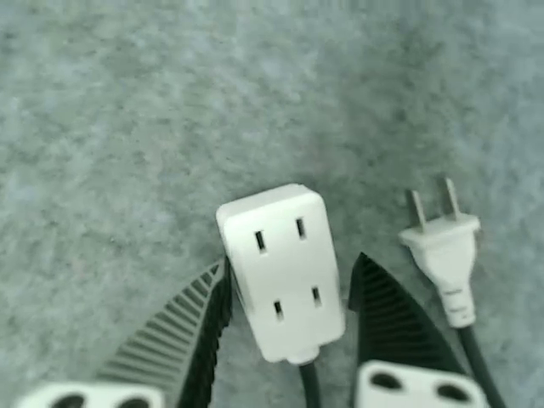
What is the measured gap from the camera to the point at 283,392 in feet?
0.412

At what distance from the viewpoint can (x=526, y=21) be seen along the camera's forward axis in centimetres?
9.5

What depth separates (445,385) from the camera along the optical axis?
0.255 feet

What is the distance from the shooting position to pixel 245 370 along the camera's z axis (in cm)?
12.3

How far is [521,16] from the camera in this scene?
0.095 m

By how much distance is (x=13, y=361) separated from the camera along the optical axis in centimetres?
11.7
